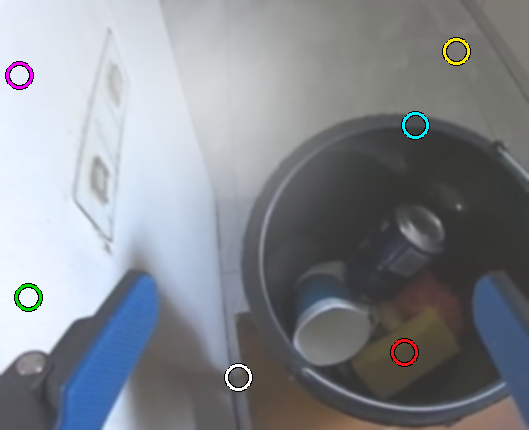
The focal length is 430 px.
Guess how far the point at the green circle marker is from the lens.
18.4 cm
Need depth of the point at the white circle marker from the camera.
88.8 cm
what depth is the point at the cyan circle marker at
32.6 cm
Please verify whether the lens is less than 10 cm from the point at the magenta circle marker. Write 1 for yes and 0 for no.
0
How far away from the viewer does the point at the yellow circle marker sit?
129.4 cm
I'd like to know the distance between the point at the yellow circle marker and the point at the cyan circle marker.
121.5 cm
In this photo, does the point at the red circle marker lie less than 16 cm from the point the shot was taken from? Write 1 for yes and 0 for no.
0
